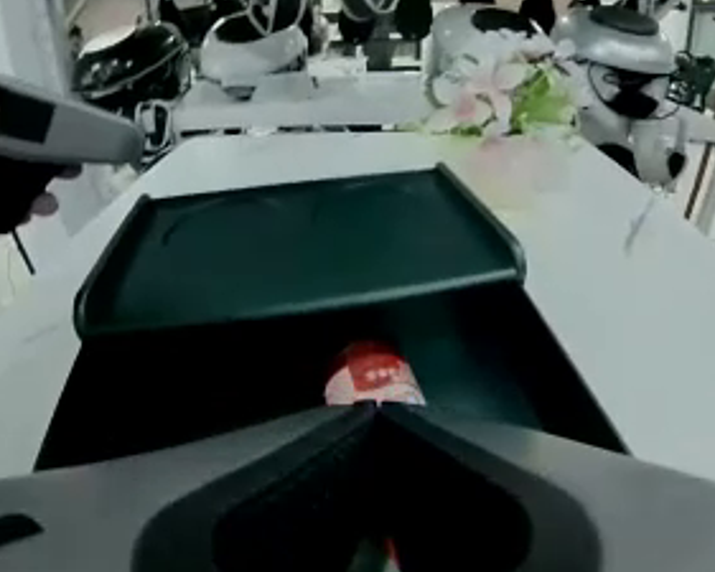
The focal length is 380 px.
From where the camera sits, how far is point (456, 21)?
856 millimetres

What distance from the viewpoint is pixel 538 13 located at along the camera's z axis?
3.572 feet

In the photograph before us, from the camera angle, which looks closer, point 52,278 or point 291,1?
point 52,278

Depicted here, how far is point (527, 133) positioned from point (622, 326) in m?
0.20

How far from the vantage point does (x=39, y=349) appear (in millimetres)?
256

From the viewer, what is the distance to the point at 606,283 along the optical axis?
0.30 meters

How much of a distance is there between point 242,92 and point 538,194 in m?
0.83

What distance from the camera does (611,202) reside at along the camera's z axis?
405mm

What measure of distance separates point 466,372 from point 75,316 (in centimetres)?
22.0

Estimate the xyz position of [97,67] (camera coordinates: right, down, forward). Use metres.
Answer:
(-0.729, -0.569, 0.846)

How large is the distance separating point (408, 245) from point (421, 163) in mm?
306

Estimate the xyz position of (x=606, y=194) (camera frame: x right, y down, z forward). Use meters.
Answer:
(0.314, -0.107, 0.420)

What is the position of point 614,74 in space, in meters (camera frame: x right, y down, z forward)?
(0.610, -0.481, 0.710)

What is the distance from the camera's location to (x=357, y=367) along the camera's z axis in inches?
7.48

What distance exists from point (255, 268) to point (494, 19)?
984 mm

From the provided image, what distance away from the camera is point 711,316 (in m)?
0.25

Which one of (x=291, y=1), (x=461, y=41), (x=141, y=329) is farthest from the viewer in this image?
(x=461, y=41)

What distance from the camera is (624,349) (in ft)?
0.80

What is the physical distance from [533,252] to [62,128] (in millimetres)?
357

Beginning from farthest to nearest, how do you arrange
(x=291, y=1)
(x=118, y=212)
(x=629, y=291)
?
(x=291, y=1) → (x=118, y=212) → (x=629, y=291)

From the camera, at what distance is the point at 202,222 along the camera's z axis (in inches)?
10.29

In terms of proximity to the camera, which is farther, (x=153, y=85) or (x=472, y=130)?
(x=153, y=85)
